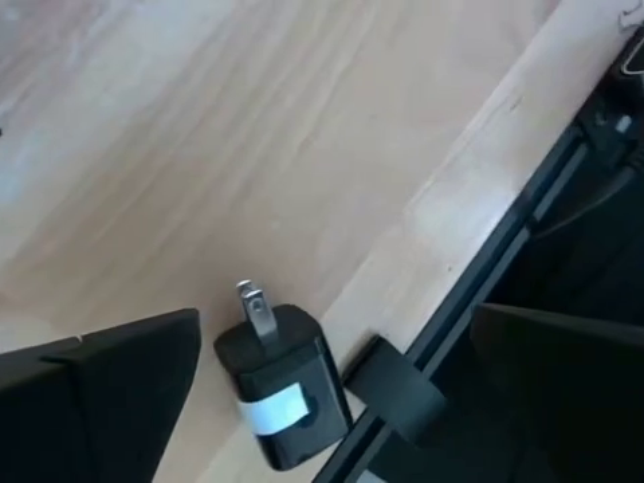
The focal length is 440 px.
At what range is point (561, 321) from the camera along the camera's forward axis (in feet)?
0.292

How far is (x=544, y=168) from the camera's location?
0.779 feet

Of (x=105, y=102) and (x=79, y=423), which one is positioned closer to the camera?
(x=79, y=423)

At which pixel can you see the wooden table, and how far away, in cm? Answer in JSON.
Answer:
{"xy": [129, 160], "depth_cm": 13.9}

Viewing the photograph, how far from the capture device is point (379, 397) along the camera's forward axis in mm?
195

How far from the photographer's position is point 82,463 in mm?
58

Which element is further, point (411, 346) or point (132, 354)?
point (411, 346)

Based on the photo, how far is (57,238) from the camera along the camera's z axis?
0.131 m

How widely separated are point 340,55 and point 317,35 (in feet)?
0.040

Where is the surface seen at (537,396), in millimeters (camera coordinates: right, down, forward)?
(41, 30, 86)

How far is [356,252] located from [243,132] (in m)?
0.070

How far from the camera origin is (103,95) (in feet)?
0.438

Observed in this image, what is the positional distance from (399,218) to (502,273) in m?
0.075

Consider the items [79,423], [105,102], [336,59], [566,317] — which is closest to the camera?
[79,423]

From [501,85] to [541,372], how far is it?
0.175 m

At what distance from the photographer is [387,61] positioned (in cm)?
18.4

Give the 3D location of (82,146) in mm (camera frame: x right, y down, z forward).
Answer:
(-76, -30, 132)

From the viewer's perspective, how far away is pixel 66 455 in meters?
0.055

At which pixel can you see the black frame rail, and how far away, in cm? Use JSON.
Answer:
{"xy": [439, 330], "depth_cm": 21.8}
